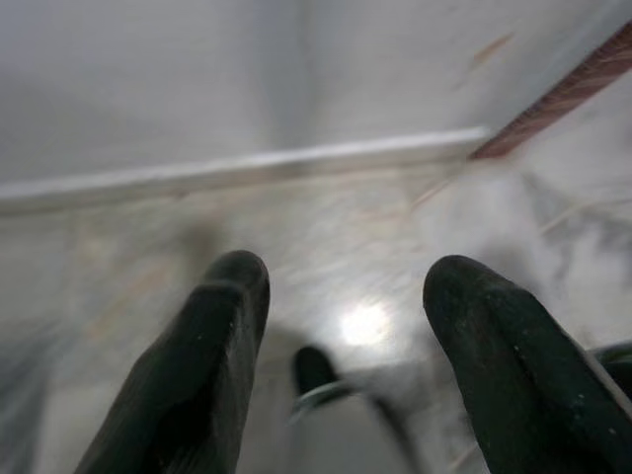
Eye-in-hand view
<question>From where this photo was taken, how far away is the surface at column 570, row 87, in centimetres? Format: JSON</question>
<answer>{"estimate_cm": 45.5}</answer>
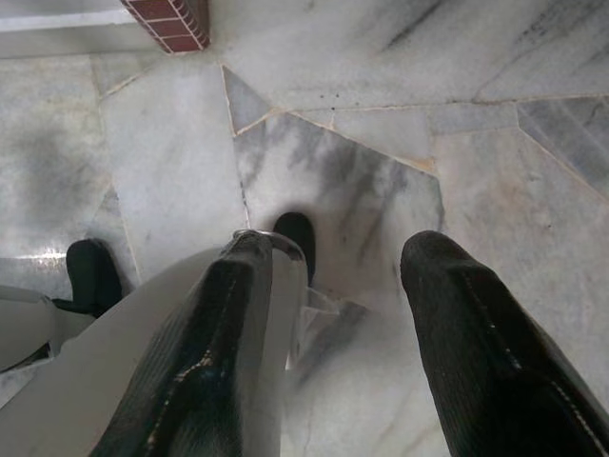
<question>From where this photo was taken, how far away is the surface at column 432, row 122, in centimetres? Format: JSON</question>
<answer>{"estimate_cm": 62.7}</answer>
